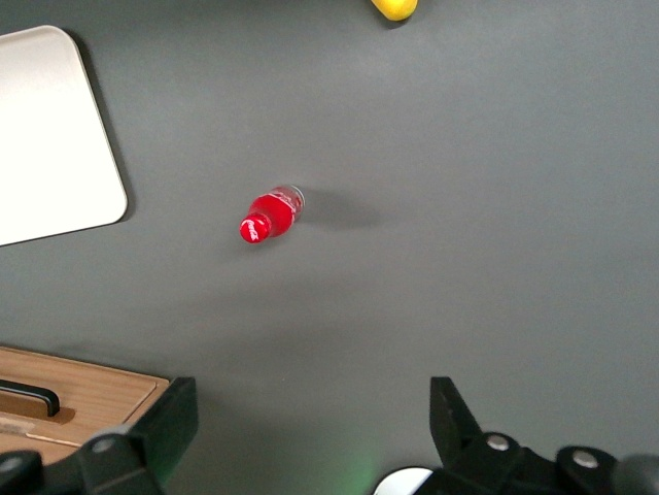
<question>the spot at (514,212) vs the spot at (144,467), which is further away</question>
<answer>the spot at (514,212)</answer>
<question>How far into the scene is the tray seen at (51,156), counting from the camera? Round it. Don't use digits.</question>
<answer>fifty-seven centimetres</answer>
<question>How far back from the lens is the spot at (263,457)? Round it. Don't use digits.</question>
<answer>sixty-nine centimetres</answer>
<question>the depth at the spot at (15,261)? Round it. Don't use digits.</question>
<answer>sixty-two centimetres</answer>
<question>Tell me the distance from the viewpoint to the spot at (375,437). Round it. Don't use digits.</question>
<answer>sixty-seven centimetres</answer>
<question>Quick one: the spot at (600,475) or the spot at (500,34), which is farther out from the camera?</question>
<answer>the spot at (500,34)</answer>
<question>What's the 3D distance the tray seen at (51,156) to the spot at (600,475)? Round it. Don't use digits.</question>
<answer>seventy centimetres</answer>
